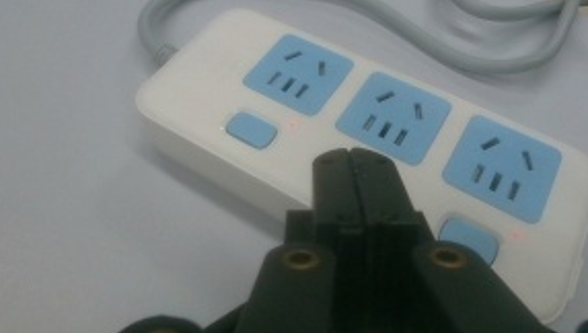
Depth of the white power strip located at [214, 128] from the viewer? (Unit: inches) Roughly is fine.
Around 7in
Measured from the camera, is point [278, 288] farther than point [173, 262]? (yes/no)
No
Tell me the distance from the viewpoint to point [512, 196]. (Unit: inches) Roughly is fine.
Around 6in
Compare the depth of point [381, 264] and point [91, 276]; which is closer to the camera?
Point [381, 264]
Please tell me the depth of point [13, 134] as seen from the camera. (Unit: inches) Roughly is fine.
Around 8in
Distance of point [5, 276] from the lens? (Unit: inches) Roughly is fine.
Around 7in
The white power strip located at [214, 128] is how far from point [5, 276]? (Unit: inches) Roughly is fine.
Around 4in
